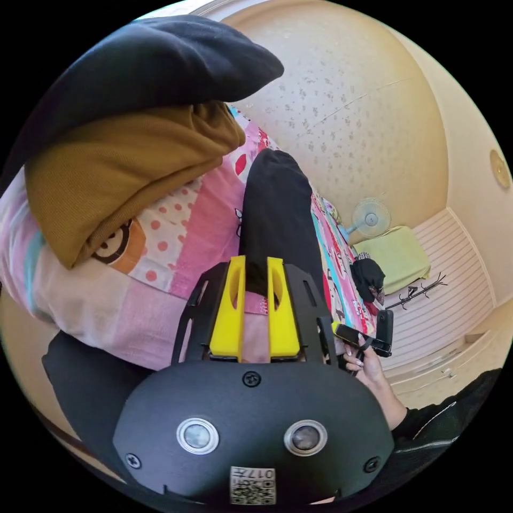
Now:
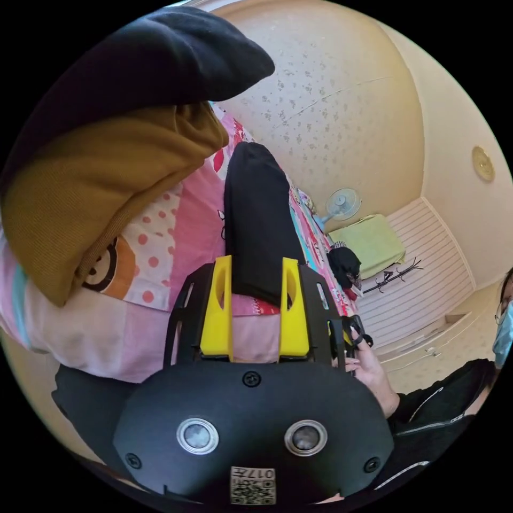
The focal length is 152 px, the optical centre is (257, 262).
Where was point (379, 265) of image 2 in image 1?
[403, 280]
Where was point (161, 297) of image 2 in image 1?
[164, 278]
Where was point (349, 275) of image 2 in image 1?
[371, 288]
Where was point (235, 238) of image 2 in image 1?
[250, 235]
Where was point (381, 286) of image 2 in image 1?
[404, 302]
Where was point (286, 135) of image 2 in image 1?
[311, 143]
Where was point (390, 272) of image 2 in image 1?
[415, 288]
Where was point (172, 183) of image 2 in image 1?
[190, 178]
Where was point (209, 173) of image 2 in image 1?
[230, 176]
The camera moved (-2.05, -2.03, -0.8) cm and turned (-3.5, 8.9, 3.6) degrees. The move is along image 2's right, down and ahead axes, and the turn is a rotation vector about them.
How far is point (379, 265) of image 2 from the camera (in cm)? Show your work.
In image 1: (403, 280)
Lens distortion: too large to triangulate
Estimated depth ≈ 240.8 cm
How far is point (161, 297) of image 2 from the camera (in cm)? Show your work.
In image 1: (164, 278)
Lens distortion: too large to triangulate
Estimated depth ≈ 13.9 cm
